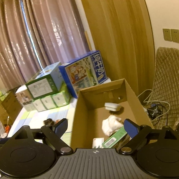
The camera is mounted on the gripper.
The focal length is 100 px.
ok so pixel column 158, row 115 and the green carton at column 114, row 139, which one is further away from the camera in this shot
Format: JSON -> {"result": "pixel column 158, row 115"}
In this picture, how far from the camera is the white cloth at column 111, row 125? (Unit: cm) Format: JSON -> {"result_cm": 34.8}
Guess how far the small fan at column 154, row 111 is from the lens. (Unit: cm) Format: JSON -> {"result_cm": 71.1}
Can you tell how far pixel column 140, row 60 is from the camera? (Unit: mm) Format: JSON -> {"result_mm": 761}
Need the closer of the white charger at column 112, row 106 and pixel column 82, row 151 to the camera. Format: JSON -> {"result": "pixel column 82, row 151"}
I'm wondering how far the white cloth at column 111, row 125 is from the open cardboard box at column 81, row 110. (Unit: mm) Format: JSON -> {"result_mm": 138}
